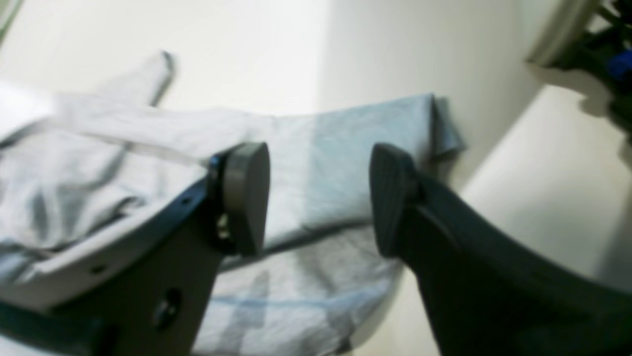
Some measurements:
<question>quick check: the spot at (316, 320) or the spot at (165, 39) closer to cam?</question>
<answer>The spot at (316, 320) is nearer.</answer>
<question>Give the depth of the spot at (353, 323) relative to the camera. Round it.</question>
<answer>About 0.22 metres from the camera.</answer>
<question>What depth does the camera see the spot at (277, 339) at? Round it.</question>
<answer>0.23 metres or so.</answer>
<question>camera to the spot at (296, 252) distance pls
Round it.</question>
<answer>About 0.24 metres from the camera.</answer>
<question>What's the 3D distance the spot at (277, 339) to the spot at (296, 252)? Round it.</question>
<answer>~0.07 metres</answer>
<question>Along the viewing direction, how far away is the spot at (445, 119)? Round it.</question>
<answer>I'd say 0.23 metres.</answer>
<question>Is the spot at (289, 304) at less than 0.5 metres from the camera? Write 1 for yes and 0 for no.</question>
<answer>1</answer>
